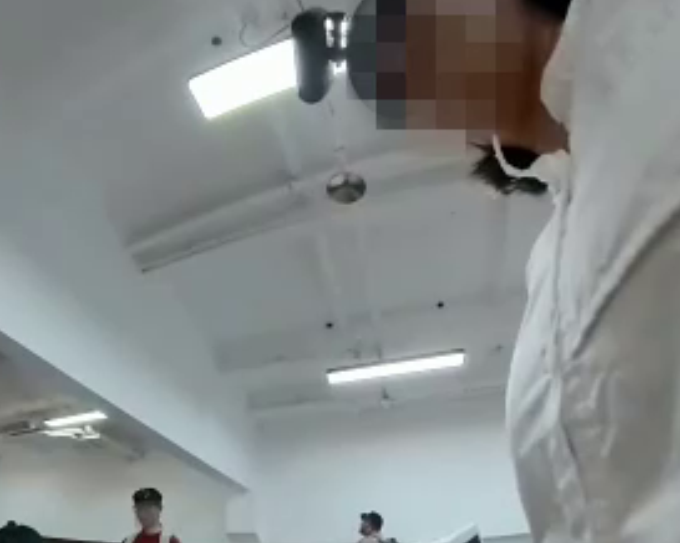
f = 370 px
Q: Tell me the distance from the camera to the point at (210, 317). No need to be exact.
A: Estimated at 3.4 m.
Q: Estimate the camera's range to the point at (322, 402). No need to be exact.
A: It's 4.2 m away.
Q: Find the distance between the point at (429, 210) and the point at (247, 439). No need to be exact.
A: Around 3.0 m, point to point.
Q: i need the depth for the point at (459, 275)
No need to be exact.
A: It's roughly 3.5 m from the lens.
